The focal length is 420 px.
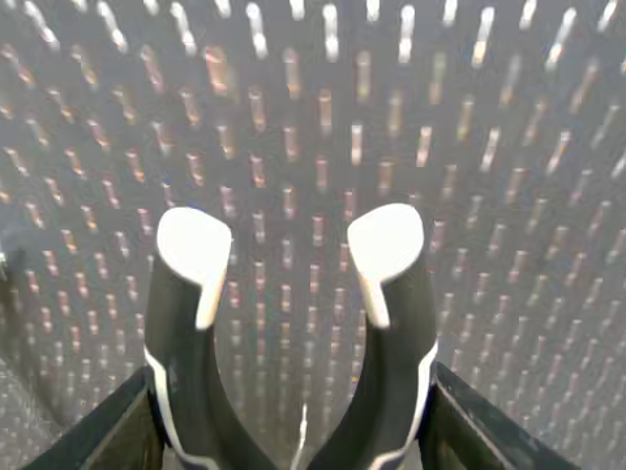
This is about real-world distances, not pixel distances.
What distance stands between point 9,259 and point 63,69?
10.1 cm

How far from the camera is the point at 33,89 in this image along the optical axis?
15.5 cm

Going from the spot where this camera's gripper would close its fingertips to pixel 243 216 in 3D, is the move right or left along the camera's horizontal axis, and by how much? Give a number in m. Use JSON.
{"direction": "left", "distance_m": 0.024}

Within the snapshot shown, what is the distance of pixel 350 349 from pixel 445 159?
0.354ft

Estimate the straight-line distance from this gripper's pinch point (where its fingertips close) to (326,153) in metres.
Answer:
0.102

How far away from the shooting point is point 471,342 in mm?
220

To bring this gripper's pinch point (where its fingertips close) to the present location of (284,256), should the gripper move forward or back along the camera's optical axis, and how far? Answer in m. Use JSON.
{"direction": "forward", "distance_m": 0.099}

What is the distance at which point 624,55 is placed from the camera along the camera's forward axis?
155 millimetres

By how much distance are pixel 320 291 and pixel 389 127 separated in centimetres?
8.4

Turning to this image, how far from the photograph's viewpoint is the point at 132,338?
0.723 ft

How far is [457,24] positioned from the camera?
0.148m

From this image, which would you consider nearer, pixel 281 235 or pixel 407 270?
pixel 407 270

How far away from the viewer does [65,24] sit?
14.4cm

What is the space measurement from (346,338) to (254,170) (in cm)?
10.1

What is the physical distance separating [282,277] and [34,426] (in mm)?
207

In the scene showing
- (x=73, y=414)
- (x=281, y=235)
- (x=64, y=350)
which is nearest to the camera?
(x=281, y=235)

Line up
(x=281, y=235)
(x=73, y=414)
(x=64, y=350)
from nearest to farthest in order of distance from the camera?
1. (x=281, y=235)
2. (x=64, y=350)
3. (x=73, y=414)

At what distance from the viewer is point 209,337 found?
0.260 feet

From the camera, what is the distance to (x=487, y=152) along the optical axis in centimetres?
17.2

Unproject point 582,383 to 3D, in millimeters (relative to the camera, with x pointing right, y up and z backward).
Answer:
(141, -78, -232)

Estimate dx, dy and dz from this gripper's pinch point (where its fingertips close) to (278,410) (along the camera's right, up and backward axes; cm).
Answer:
(-1.3, -6.7, -15.1)

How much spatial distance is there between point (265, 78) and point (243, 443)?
122 mm

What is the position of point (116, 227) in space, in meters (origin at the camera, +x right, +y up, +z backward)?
(-0.090, 0.003, -0.186)

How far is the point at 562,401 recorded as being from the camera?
0.783 ft

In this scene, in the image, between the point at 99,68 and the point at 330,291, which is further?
the point at 330,291

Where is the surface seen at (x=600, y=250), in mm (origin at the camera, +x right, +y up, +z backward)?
(126, -7, -195)
